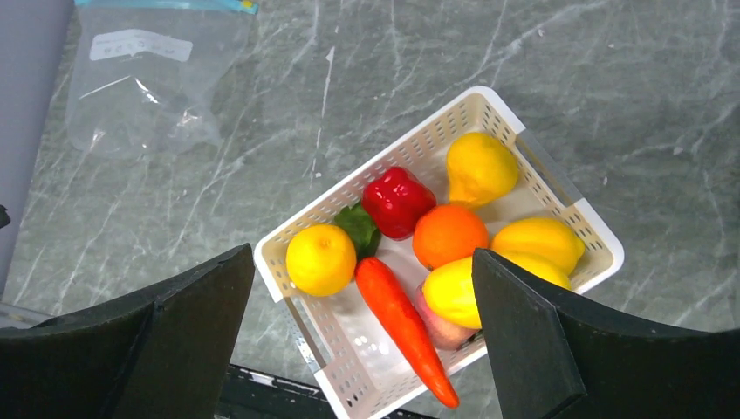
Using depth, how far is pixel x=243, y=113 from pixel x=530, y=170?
384 millimetres
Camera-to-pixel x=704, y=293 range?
364 millimetres
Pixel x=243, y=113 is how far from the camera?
530 millimetres
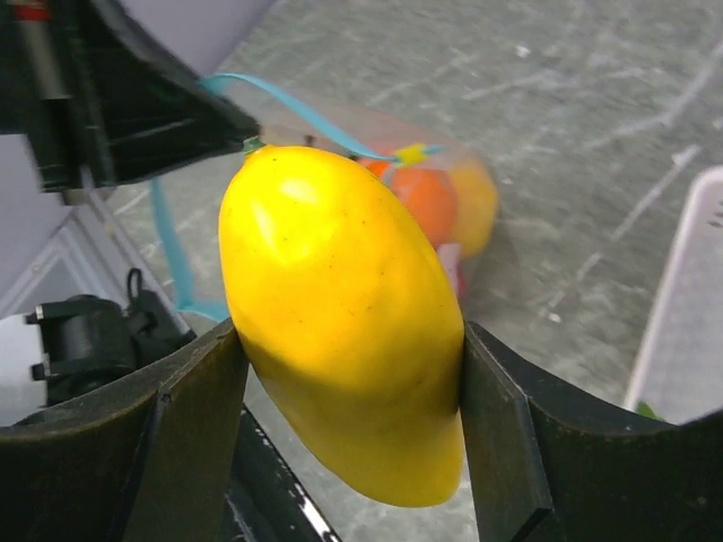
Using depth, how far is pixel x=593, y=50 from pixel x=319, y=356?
447 millimetres
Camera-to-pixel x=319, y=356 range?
114 millimetres
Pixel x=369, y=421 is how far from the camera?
125 millimetres
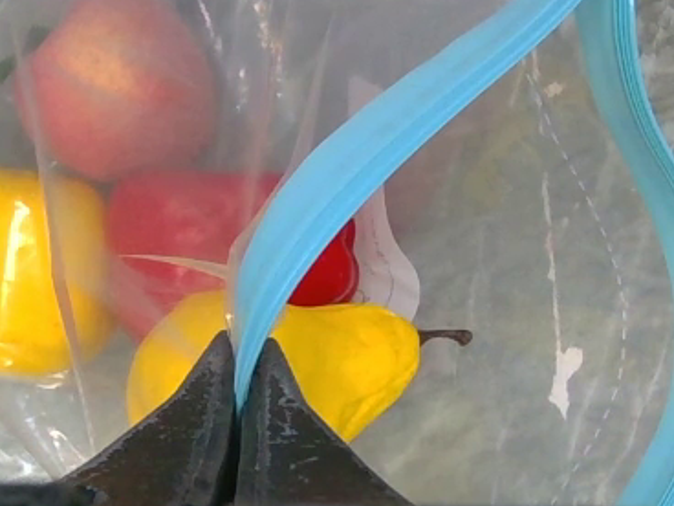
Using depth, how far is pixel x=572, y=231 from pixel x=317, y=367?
199 millimetres
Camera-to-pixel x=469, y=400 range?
367 millimetres
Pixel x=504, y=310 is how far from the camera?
368 millimetres
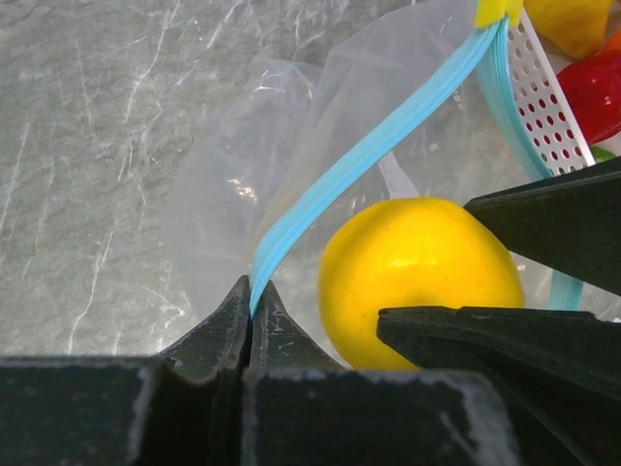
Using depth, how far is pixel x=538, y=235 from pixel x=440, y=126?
275 millimetres
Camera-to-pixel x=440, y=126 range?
401 millimetres
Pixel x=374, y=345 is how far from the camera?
142 millimetres
